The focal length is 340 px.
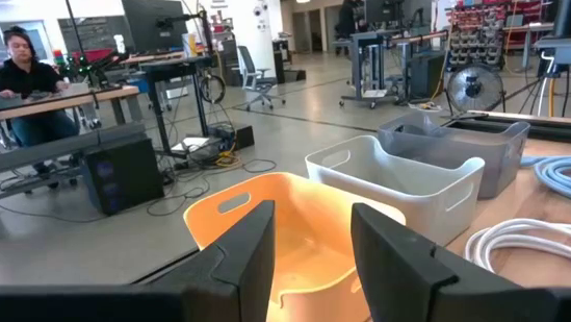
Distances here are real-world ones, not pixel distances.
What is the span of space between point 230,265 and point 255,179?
0.37m

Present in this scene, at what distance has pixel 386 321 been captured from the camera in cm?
8.0

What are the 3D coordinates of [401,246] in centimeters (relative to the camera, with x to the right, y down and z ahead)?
(2.6, 1.9, 7.5)

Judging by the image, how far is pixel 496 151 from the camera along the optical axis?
44.6 centimetres

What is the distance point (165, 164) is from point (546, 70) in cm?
314.3

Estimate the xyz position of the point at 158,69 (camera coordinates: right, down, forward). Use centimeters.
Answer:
(-108.5, -78.3, 285.5)

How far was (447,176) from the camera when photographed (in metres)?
0.45

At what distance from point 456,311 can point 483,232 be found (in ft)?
1.25

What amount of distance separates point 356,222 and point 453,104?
367.8 cm

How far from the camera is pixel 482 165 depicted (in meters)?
0.38

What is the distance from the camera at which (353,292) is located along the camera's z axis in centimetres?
26.3

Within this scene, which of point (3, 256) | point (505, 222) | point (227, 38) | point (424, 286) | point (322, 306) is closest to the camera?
point (424, 286)

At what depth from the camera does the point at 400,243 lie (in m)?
0.08

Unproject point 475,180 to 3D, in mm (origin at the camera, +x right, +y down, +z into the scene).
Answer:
(216, 22, 383)

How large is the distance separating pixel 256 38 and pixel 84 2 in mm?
2332

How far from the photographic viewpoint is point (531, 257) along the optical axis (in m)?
0.33

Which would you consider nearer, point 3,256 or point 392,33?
point 3,256

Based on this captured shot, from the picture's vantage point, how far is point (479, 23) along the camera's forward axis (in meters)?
4.18

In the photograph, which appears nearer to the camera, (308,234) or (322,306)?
(322,306)

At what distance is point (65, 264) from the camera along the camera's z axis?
2048 millimetres

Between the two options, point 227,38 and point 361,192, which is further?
point 227,38

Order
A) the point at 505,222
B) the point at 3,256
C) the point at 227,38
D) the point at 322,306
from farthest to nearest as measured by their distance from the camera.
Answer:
1. the point at 227,38
2. the point at 3,256
3. the point at 505,222
4. the point at 322,306

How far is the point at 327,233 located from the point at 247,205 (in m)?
0.10
